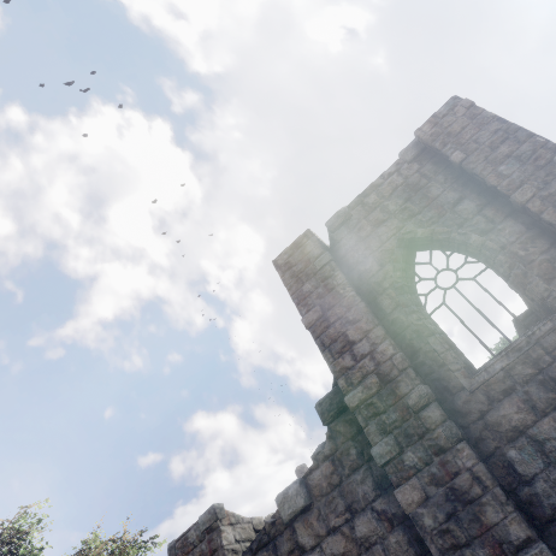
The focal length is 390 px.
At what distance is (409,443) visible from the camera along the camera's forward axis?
6137mm

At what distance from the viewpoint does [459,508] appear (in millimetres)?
5422

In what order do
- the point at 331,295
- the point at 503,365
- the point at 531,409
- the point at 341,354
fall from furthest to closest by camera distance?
the point at 331,295 → the point at 341,354 → the point at 503,365 → the point at 531,409

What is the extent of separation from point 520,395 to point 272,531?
4944mm

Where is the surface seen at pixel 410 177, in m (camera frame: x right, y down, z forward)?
(3.15, -2.37, 8.57)

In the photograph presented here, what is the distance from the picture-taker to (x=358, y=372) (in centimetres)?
716

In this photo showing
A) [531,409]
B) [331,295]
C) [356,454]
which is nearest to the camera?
[531,409]

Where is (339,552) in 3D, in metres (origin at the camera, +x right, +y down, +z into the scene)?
(1.05, 4.36, 6.53)

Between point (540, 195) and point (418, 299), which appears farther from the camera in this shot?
point (418, 299)

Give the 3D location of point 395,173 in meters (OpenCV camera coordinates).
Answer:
(2.89, -2.54, 8.91)

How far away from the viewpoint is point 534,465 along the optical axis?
531 centimetres

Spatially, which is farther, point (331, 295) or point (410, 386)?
point (331, 295)

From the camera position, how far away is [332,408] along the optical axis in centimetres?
749

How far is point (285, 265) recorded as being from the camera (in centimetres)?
951

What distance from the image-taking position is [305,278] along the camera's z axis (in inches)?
351

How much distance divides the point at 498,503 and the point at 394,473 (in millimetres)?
1481

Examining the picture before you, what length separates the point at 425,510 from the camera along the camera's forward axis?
567 cm

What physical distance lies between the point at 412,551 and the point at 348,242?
5763 mm

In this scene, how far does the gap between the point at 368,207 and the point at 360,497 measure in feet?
19.3

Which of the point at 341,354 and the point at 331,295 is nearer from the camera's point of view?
the point at 341,354

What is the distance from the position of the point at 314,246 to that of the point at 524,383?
5.06 meters

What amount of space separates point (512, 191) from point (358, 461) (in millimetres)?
5578

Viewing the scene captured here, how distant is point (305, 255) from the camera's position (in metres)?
9.22
